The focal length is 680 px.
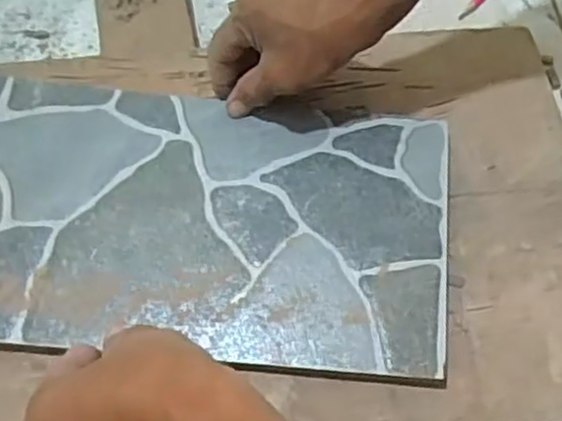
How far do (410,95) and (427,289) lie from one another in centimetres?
16.2

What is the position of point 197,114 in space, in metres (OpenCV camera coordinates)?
(-0.057, -0.068, 0.484)

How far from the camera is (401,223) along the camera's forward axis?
1.474 ft

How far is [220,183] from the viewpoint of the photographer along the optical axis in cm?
46.5

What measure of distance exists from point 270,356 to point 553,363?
0.183m

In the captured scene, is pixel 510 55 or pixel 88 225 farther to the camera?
pixel 510 55

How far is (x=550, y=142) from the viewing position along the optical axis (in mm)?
498

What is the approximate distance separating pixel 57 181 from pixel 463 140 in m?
0.282

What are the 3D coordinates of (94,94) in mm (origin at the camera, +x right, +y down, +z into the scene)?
(-127, -82, 492)

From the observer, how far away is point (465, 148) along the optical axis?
49.0 centimetres

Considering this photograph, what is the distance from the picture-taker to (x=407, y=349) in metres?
0.416

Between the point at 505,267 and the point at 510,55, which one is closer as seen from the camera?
the point at 505,267

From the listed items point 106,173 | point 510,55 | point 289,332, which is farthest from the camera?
point 510,55

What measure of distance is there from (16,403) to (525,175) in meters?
0.363

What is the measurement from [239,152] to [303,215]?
65 millimetres

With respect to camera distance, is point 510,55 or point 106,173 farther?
point 510,55

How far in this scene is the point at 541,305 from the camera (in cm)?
44.6

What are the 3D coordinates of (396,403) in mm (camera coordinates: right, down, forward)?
(72, 119, 424)

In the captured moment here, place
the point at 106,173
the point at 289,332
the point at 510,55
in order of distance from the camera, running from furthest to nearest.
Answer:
the point at 510,55 → the point at 106,173 → the point at 289,332

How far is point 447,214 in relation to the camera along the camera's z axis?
451mm

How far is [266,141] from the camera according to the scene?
1.566 ft

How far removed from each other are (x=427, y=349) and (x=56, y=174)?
0.267 meters

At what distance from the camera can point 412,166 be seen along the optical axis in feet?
1.525
